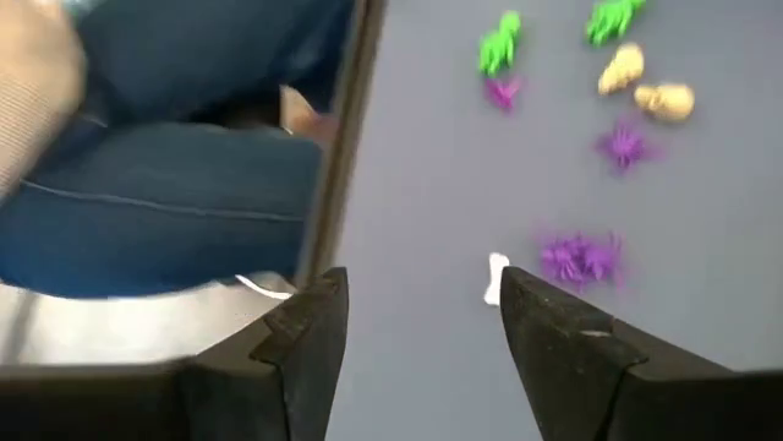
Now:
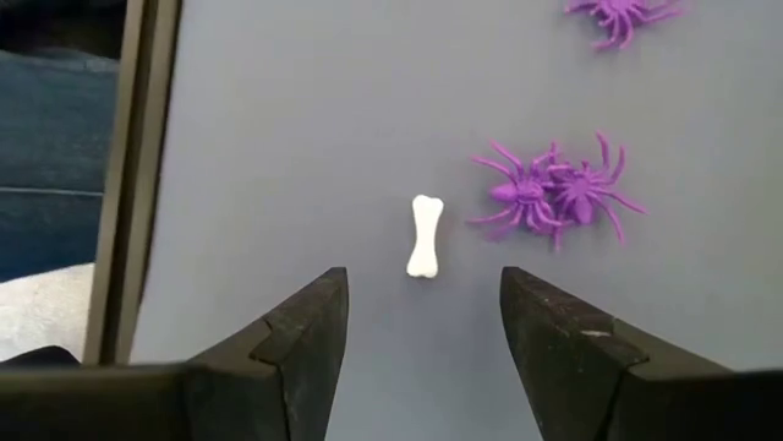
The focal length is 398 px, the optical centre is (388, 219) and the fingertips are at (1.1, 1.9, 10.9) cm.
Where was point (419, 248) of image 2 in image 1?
[492, 285]
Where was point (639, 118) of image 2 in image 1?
[636, 216]
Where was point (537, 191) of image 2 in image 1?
[567, 256]
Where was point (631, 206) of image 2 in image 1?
[630, 271]
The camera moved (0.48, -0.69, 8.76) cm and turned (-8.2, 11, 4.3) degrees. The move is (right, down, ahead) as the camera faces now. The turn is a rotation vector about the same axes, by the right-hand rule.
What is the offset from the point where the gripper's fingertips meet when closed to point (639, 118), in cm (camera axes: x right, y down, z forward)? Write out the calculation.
Same point in image 1: (636, 216)
Lens distortion: small
Corrected for the turn = (636, 216) rotated by (8.2, -11, -4.3) degrees = (540, 147)
Disparity in x = 540 − 639 = -99 px
Pixels from centre = 540 − 388 = 152 px
Depth = (focal length × move right − pixels from centre × move ahead) / disparity = (398 × 0.48 − 152 × 8.76) / (-99) = (191.04 − 1331.52) / (-99) = -1140.48 / (-99) = 11.5 cm
Right of the camera = (x − centre x) × depth / focal length = (639 − 388) × 11.5 / 398 = 7.3 cm
Down from the camera = (y − centre y) × depth / focal length = (118 − 219) × 11.5 / 398 = -2.9 cm
Offset = (right, down, depth) − fingertips = (7.3, -2.9, 11.5) − (1.1, 1.9, 10.9) = (6.2, -4.8, 0.6) cm
Is that point where the fingertips would close? no
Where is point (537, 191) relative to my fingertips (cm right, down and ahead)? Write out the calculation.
Same point in image 1: (567, 256)
Lens distortion: small
Corrected for the turn = (567, 256) rotated by (8.2, -11, -4.3) degrees = (481, 188)
Disparity in x = 481 − 537 = -56 px
Pixels from centre = 481 − 388 = 93 px
Depth = (focal length × move right − pixels from centre × move ahead) / disparity = (398 × 0.48 − 93 × 8.76) / (-56) = (191.04 − 814.68) / (-56) = -623.64 / (-56) = 11.1 cm
Right of the camera = (x − centre x) × depth / focal length = (537 − 388) × 11.1 / 398 = 4.2 cm
Down from the camera = (y − centre y) × depth / focal length = (191 − 219) × 11.1 / 398 = -0.8 cm
Offset = (right, down, depth) − fingertips = (4.2, -0.8, 11.1) − (1.1, 1.9, 10.9) = (3.1, -2.7, 0.2) cm
Is that point where the fingertips would close? no
